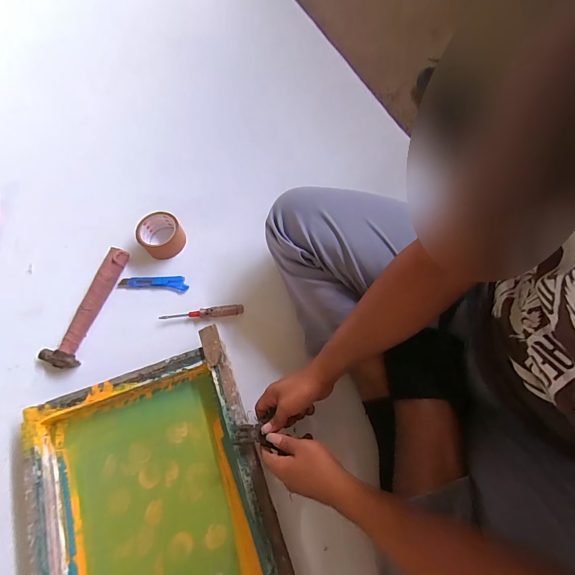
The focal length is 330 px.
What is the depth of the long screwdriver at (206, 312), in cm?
68.1
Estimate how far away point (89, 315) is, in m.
0.67
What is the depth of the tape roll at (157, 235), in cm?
73.8
